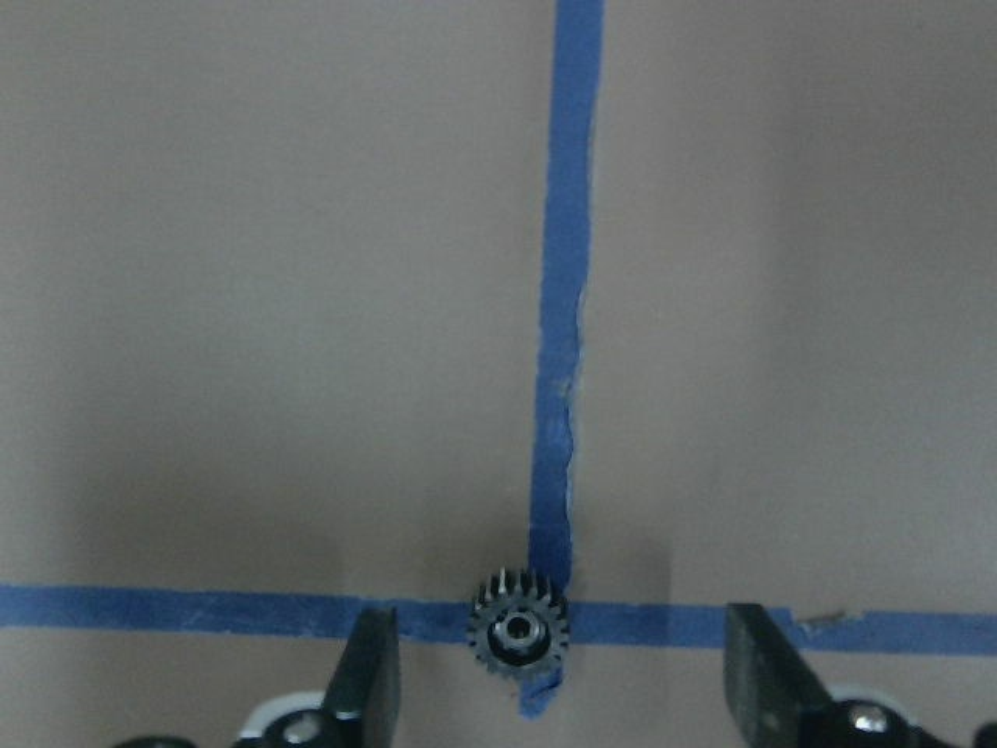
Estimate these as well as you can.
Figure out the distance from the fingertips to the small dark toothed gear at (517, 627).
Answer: 1.0 centimeters
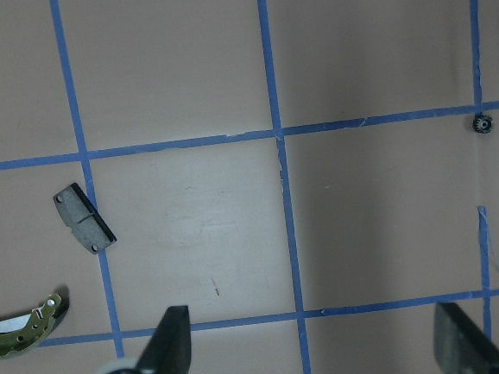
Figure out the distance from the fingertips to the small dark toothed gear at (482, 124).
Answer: 41.0 centimeters
